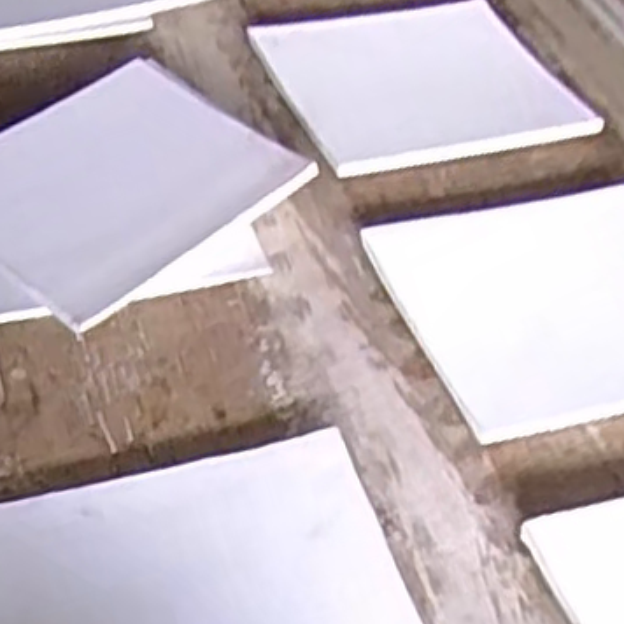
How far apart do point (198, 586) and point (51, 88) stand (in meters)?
0.533

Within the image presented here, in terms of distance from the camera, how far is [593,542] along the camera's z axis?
0.738 metres

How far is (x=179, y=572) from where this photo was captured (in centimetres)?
68.2

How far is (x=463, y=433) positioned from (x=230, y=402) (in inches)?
6.81

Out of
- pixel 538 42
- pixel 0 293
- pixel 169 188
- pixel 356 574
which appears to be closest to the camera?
pixel 356 574

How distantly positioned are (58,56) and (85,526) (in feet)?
1.733

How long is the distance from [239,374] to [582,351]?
0.885 ft

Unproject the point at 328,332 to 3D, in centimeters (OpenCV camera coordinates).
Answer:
(1.2, 1.6, 85.2)

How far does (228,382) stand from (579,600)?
28.5 centimetres

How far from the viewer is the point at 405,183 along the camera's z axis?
3.181 ft

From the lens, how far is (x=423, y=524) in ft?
2.464

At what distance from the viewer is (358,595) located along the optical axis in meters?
0.689

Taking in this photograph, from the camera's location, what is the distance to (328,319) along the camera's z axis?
86.0cm

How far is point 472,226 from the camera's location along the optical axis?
932mm

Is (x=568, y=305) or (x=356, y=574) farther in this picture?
(x=568, y=305)

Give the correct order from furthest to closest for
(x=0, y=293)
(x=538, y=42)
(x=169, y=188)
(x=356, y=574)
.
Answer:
(x=538, y=42)
(x=169, y=188)
(x=0, y=293)
(x=356, y=574)

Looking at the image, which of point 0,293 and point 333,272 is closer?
point 0,293

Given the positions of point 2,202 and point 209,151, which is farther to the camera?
point 209,151

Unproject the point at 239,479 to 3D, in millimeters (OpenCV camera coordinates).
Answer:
(-51, 117, 738)

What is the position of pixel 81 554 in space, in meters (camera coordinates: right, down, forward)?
(-0.151, 0.160, 0.681)

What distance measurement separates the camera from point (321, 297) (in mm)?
873

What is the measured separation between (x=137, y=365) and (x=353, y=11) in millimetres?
533

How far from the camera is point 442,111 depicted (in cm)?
107.0
